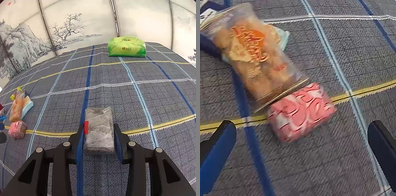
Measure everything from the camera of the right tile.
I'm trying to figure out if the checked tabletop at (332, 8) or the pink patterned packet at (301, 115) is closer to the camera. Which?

The pink patterned packet

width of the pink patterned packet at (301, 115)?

About 1.3 inches

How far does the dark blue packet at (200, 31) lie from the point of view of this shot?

About 6.0 inches

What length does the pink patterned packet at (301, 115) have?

About 2.1 inches

